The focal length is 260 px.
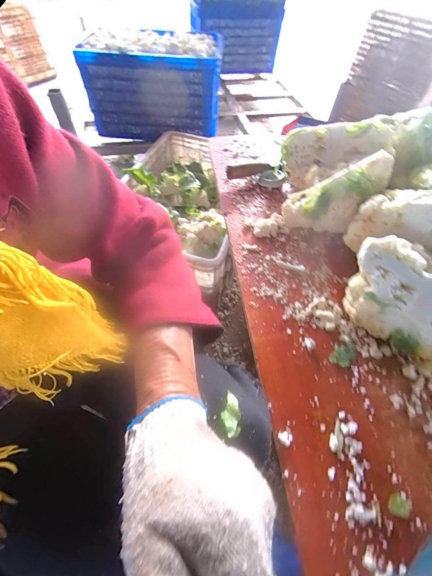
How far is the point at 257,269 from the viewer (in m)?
0.418

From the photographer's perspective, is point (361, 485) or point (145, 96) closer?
point (361, 485)

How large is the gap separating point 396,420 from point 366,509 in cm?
9.9

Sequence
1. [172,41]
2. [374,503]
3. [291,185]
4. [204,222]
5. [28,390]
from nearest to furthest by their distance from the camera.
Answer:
[28,390] < [374,503] < [291,185] < [204,222] < [172,41]

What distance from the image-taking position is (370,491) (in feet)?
0.864

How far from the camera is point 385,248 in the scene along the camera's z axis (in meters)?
0.322

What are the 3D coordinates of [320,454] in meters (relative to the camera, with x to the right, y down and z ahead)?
(0.112, 0.178, 0.279)

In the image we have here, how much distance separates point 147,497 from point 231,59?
8.102ft

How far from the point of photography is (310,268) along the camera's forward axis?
0.421 m

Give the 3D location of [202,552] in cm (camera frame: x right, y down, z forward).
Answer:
(-0.6, 11.5, 11.3)

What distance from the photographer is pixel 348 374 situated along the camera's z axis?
0.329m

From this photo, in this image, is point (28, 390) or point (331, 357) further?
point (331, 357)

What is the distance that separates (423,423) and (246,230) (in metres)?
0.358

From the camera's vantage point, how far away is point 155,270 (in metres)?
0.269

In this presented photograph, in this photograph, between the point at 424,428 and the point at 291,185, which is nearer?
the point at 424,428

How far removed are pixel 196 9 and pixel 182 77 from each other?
2.841ft

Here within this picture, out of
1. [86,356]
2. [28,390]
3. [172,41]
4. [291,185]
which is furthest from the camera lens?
[172,41]

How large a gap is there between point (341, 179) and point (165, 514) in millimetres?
438

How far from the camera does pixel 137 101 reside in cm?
99.6

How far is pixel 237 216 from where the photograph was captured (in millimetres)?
492

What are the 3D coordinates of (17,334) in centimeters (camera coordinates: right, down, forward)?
(-9.8, 2.3, 12.9)

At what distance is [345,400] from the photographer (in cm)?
31.2

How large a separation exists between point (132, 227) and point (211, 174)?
0.719 metres
